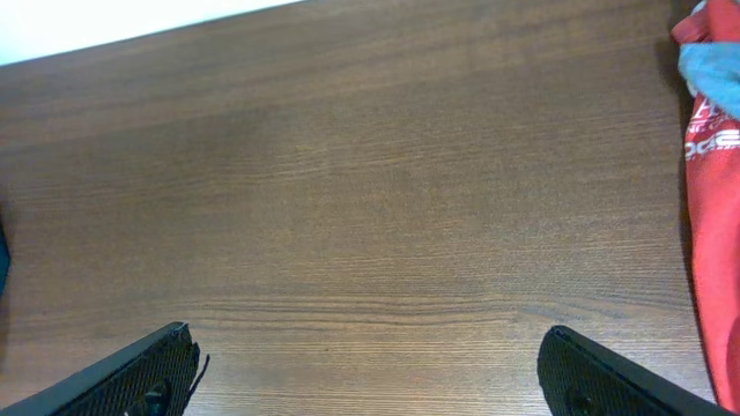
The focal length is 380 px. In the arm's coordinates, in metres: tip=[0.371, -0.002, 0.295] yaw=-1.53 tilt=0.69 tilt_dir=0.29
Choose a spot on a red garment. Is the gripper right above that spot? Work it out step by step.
Red garment: at (715, 208)
Going straight down, the gripper lands at: (426, 308)
Gap right in the picture ≈ 0.262 m
Gap up in the picture ≈ 0.089 m
Picture right, in the arm's axes = (cos(yaw), sin(yaw)) = (cos(-1.53), sin(-1.53)) = (0.041, -0.999)
Picture up, in the arm's axes = (-sin(yaw), cos(yaw)) = (0.999, 0.041)
Move = gap right × picture right + gap up × picture up = 0.262 × (0.041, -0.999) + 0.089 × (0.999, 0.041) = (0.100, -0.258) m
Target = tip + move = (0.371, -0.002) + (0.100, -0.258) = (0.471, -0.260) m
Length of the move = √(0.100² + (-0.258)²) = 0.277 m
Lined up (within 0.02 m)? 0.277 ≥ 0.02, so no
